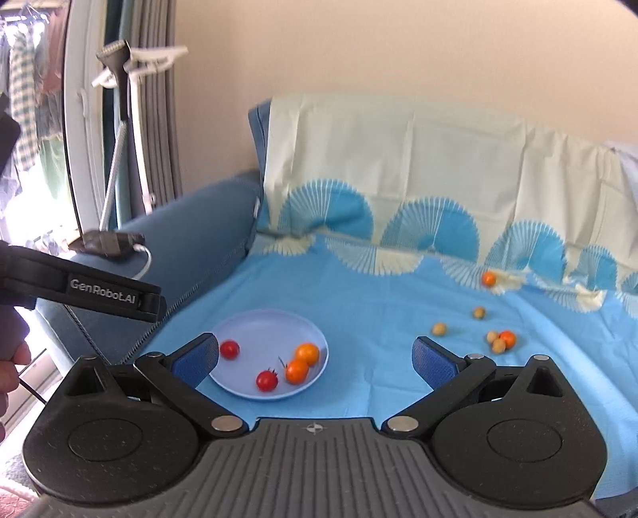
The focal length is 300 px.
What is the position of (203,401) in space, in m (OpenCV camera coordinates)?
(-0.028, 0.033, 0.065)

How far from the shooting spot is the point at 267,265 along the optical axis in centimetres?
69.4

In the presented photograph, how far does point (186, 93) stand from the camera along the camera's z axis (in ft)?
3.013

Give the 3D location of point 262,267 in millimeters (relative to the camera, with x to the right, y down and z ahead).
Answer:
(-124, 0, 687)

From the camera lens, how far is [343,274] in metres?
0.675

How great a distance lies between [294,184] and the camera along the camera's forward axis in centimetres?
76.4

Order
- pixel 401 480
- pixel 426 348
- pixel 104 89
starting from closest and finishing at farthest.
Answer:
1. pixel 401 480
2. pixel 426 348
3. pixel 104 89

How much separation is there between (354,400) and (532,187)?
69.1cm

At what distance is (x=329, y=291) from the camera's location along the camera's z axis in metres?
0.621

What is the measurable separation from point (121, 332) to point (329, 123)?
668 mm

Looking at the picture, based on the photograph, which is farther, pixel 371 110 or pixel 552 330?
pixel 371 110

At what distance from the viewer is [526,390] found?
64 millimetres

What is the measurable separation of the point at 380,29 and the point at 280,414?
96.8 centimetres

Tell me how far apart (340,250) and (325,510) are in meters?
0.724

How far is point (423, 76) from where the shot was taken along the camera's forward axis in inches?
26.96

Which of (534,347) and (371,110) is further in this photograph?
(371,110)

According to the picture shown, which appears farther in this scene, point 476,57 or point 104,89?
point 104,89

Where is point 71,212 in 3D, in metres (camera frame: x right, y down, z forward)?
(-0.953, -0.216, 0.862)

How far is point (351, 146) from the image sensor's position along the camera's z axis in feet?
2.350

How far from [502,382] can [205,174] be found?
46.26 inches

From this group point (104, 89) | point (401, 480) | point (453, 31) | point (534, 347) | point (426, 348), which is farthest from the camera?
point (104, 89)

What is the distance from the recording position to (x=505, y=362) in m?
0.432

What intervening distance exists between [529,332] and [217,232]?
0.702 meters
